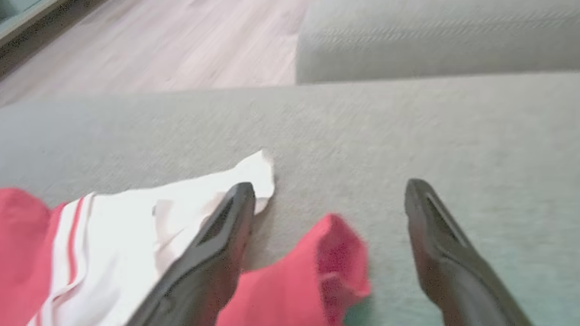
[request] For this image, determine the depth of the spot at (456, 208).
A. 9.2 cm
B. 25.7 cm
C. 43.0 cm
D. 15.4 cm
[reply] D
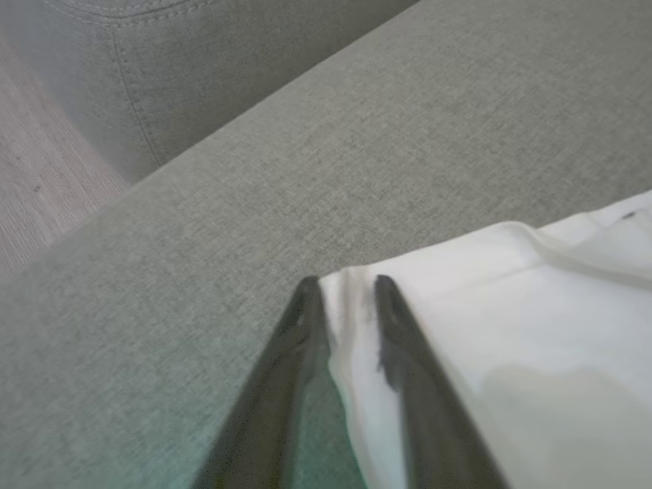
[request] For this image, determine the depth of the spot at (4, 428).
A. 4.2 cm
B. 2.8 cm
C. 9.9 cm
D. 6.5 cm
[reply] C
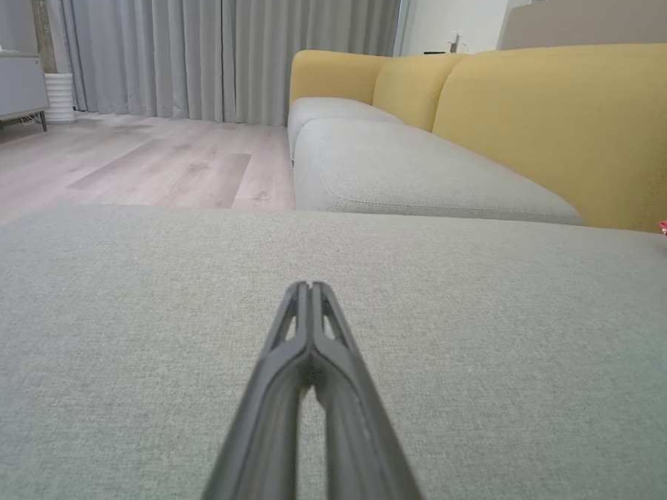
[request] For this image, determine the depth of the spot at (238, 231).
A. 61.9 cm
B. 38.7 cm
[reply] B
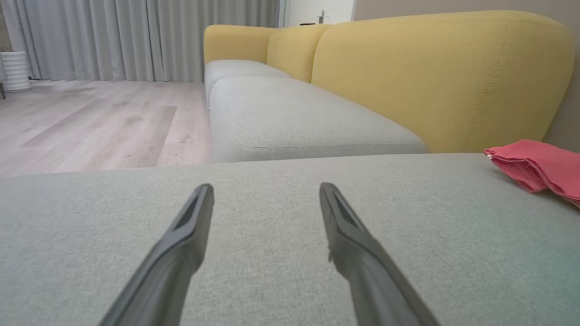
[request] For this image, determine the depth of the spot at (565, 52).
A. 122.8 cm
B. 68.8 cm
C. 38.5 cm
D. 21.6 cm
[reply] B
